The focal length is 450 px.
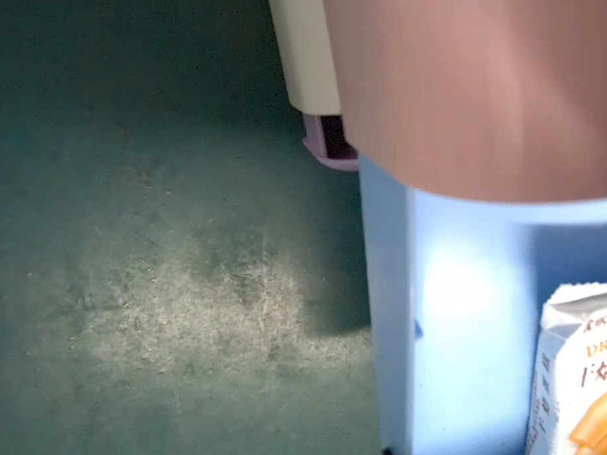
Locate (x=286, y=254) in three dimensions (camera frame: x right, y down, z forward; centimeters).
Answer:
(-0.5, 1.0, 18.9)

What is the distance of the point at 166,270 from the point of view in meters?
0.184

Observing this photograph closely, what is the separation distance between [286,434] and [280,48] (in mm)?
156

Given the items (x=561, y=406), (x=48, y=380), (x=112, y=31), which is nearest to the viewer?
(x=561, y=406)

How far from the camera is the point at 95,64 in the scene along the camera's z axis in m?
0.164

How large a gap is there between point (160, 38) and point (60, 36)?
0.091 feet

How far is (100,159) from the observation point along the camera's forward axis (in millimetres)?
171

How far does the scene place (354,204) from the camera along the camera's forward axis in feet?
0.612

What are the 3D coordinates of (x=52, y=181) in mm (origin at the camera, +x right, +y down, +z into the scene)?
(-79, -14, 172)

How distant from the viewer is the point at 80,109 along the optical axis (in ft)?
0.547

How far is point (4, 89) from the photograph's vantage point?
6.42 inches

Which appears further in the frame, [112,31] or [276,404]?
[276,404]

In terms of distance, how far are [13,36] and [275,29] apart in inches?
3.01

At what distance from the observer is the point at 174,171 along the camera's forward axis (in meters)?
0.175

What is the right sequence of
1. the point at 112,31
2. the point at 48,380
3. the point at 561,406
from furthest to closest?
the point at 48,380 → the point at 112,31 → the point at 561,406

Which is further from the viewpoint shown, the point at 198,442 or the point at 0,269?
the point at 198,442

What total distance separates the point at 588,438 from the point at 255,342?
0.439 ft

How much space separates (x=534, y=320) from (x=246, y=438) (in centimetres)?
13.8

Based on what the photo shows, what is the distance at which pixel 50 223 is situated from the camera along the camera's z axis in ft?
0.575

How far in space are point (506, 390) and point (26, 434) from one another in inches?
7.01

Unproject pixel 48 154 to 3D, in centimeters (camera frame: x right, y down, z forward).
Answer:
(-7.9, -2.2, 16.9)

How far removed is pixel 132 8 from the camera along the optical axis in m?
0.160
